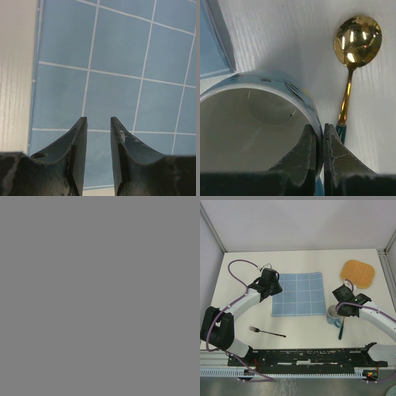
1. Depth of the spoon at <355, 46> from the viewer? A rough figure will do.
19 centimetres.
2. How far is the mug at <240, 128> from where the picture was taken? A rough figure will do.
19 centimetres.
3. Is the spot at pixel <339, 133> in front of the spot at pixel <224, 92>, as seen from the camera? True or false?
False.
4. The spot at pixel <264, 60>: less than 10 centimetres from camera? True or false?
False.
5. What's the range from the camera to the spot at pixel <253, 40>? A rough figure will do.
22 centimetres.
